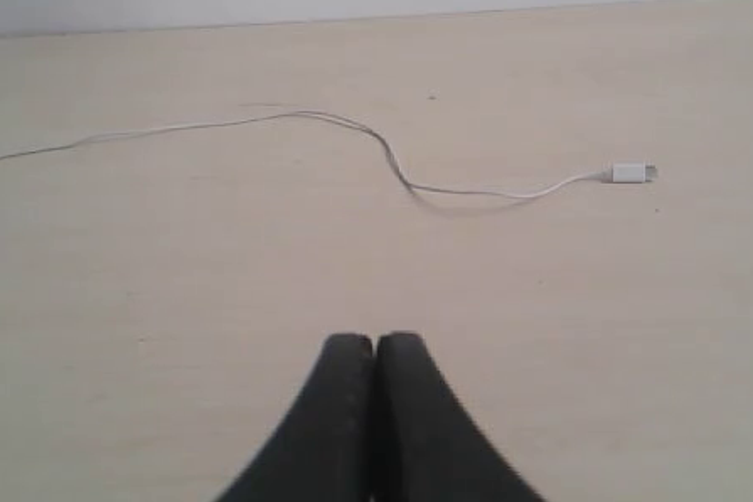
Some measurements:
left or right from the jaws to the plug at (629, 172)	right
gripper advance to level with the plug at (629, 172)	35.7 cm
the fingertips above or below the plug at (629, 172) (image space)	below
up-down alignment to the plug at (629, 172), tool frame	down: 10.5 cm
